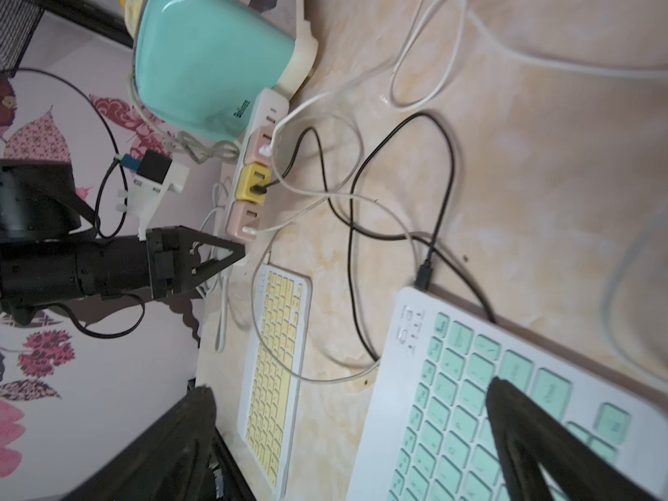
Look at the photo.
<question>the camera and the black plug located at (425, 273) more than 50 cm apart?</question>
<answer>No.</answer>
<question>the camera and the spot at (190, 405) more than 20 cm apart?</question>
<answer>No.</answer>
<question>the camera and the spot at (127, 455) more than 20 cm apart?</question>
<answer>No.</answer>
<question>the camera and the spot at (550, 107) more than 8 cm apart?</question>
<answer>Yes.</answer>
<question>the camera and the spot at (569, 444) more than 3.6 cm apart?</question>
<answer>Yes.</answer>
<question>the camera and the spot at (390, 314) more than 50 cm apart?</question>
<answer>No.</answer>
